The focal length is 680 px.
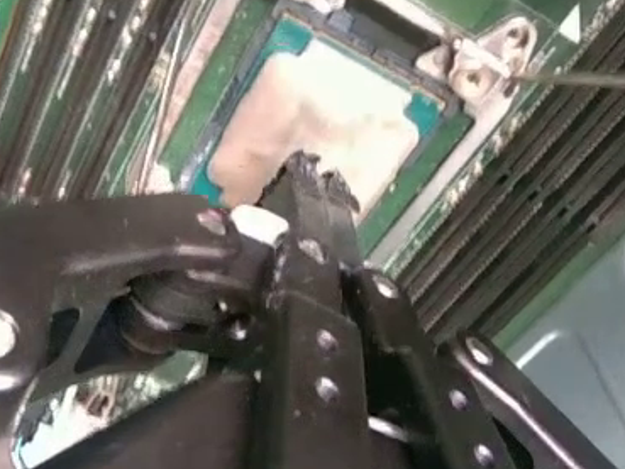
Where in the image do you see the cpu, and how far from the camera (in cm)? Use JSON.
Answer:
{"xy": [339, 115], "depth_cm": 16.4}

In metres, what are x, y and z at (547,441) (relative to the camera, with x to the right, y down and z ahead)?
(0.036, 0.032, 0.105)

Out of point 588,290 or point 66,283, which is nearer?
point 66,283

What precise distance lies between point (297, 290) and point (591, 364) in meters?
0.116

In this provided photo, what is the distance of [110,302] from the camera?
0.106 m

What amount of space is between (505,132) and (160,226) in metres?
0.106

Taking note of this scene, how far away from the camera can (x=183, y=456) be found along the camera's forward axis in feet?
0.226

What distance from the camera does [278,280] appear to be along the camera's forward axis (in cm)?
10.6

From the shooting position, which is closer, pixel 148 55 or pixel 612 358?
pixel 148 55

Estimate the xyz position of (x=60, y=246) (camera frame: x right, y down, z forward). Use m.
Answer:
(-0.033, 0.002, 0.086)

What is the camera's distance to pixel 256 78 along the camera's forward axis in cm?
16.1

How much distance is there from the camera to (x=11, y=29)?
0.498 feet

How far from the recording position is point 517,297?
20.4 cm

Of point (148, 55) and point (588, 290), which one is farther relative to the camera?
point (588, 290)

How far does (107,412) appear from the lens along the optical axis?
0.225 m

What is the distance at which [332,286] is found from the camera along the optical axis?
0.373ft

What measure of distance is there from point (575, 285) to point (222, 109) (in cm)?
11.6

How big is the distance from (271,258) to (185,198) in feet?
0.059
